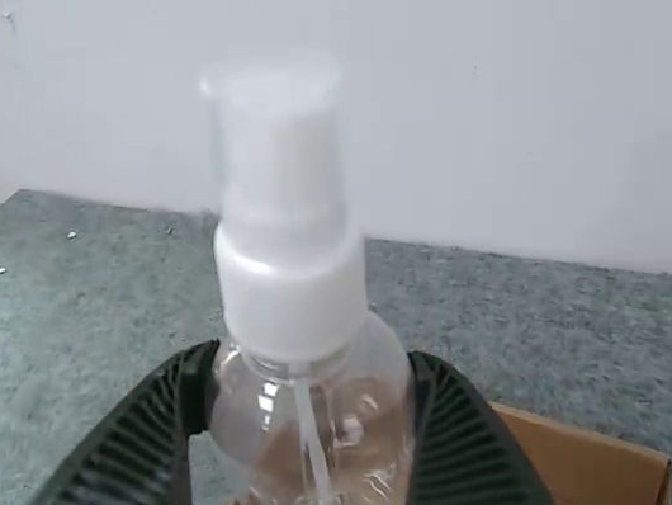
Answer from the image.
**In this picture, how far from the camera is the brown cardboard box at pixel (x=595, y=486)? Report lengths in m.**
0.269

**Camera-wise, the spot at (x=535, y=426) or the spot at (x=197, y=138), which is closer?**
spot at (x=535, y=426)

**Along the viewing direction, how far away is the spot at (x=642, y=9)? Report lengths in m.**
0.303

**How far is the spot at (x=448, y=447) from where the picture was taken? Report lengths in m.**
0.096

